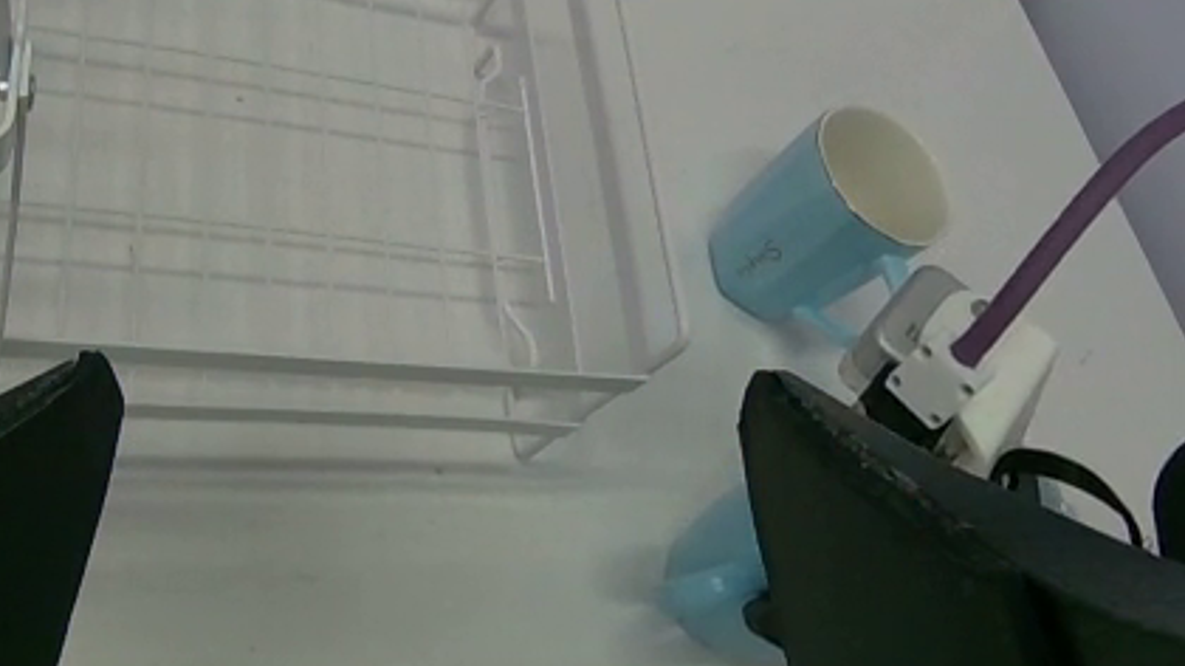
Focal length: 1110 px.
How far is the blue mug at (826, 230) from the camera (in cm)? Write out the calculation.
Actual size ≈ 12.4 cm
Edges: (757, 317), (907, 129)
Apparent size = √((907 − 757)² + (317 − 129)²) = 241 px
Distance = focal length × actual size ÷ apparent size = 1110 × 12.4 ÷ 241 = 57.1 cm
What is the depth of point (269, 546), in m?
0.442
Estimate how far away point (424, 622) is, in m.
0.454
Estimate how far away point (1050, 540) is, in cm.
8.9
